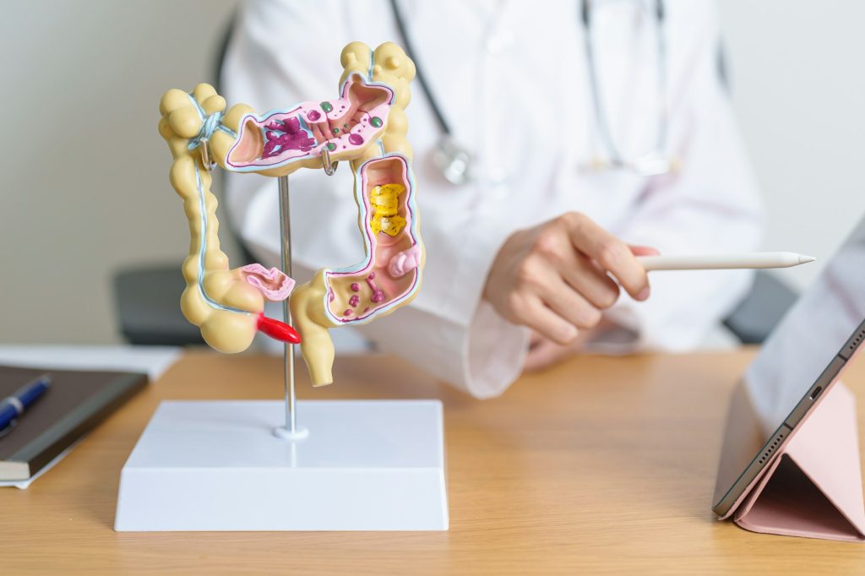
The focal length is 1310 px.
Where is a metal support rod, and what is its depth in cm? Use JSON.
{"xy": [285, 302], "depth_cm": 77.2}
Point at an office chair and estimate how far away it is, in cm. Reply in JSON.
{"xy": [165, 282], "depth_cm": 122.3}
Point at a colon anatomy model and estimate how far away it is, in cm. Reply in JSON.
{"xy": [281, 154], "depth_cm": 72.4}
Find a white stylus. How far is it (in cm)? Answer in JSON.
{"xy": [725, 260], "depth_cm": 76.8}
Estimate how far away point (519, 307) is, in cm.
87.7
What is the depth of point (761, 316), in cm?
115.5
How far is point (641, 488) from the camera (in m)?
0.81
